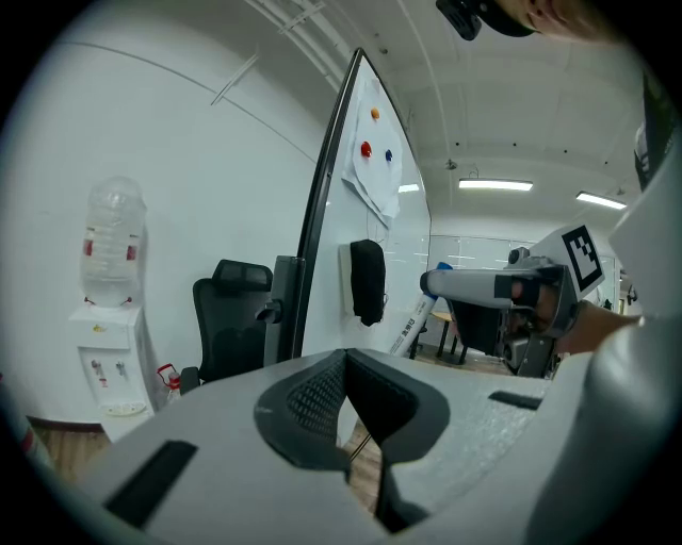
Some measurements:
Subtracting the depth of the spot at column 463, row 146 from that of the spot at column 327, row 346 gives -1.805 meters.
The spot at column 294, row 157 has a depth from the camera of 1.153 meters.
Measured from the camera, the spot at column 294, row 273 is 0.154 meters away.
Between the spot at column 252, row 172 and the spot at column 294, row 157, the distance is 0.444 meters.
